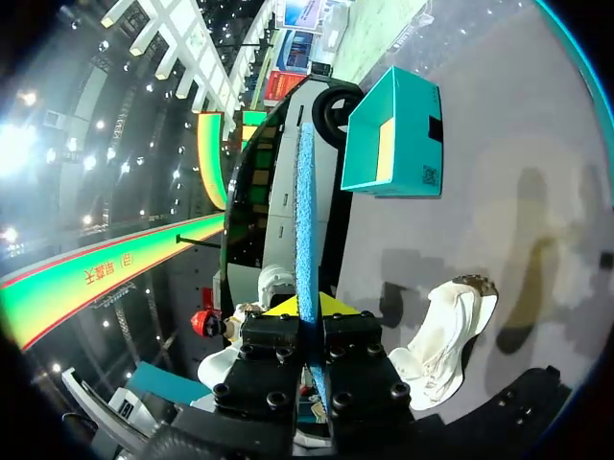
Operator: Depth to the shoe at [447, 335], please. In inches, please. Digits only.
Robot: 8.4
Operator: Need depth of the spot at pixel [366, 158] from the camera. In inches, please. Digits only.
Robot: 28.7
Operator: Checking: how far is the spot at pixel [343, 172] from the blue-edged strip at [307, 210] (inches)? Digits only.
Robot: 26.3
Operator: Is the spot at pixel [210, 206] nearer to the point the photo was taken from than the blue-edged strip at [307, 210]?
Robot: no
Operator: From the camera, how far is the spot at pixel [243, 138] (inches)? Digits only.
Robot: 240.5
Operator: Where along the depth axis is the spot at pixel [343, 172], counting from the camera (inches)? Digits only.
Robot: 28.4
Operator: What's the camera's distance to the spot at pixel [375, 368] (inches)? Digits only.
Robot: 2.4
Operator: Please tell me the depth of the spot at pixel [430, 120] as seen from the camera. In inches, please. Digits only.
Robot: 14.5
